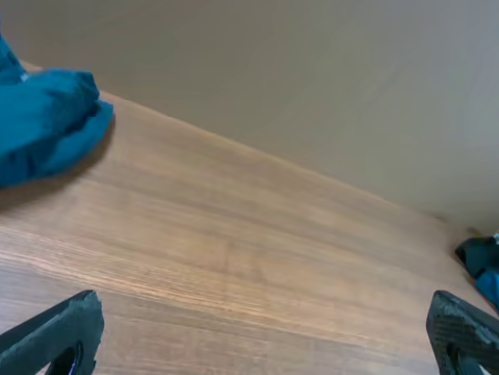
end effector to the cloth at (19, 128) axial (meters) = 0.21
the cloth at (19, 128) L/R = left
